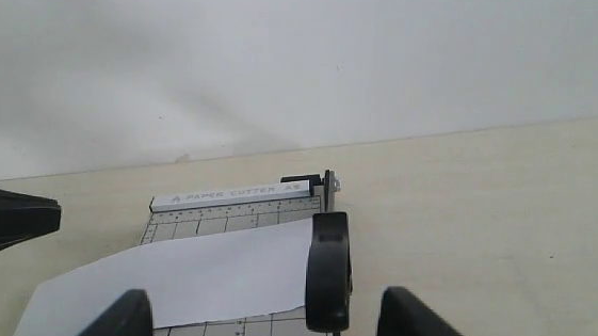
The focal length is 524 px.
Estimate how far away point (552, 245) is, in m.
0.451
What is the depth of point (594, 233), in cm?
45.4
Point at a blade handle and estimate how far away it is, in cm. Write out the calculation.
Pixel: (331, 270)
Edges: (306, 272), (350, 272)
Apparent size = 350 − 306 = 44 px
Physical size ≈ 1.9 cm
Distance = focal length × physical size ÷ apparent size = 524 × 1.9 ÷ 44 = 22.6 cm
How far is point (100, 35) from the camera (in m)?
0.598
